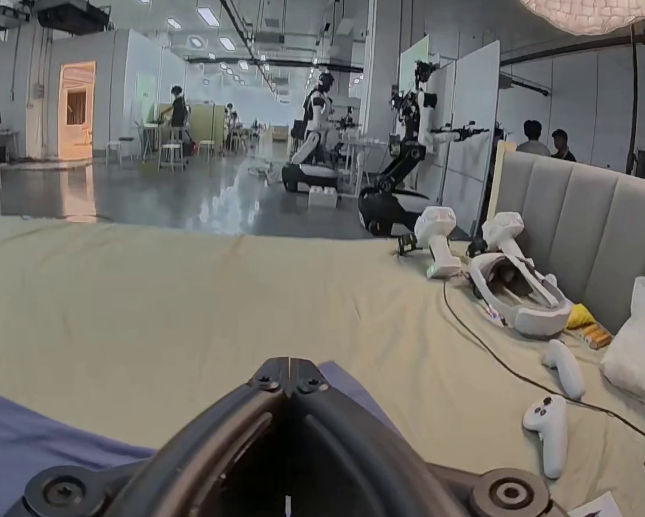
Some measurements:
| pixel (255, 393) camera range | 9 cm |
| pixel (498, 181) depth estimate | 104 cm |
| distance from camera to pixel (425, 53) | 310 cm |
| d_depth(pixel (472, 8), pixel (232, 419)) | 499 cm |
